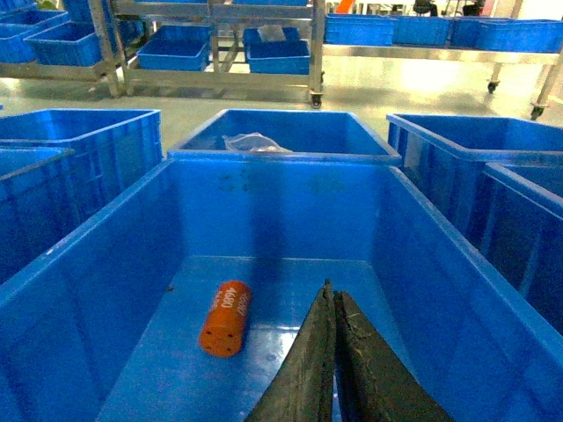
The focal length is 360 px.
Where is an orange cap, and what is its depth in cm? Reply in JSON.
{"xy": [222, 334], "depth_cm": 36.3}
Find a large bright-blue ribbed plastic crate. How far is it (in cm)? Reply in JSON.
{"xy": [116, 142], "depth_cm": 71.4}
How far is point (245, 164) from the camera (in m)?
0.493
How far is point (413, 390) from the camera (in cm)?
6.8
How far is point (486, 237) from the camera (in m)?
0.505
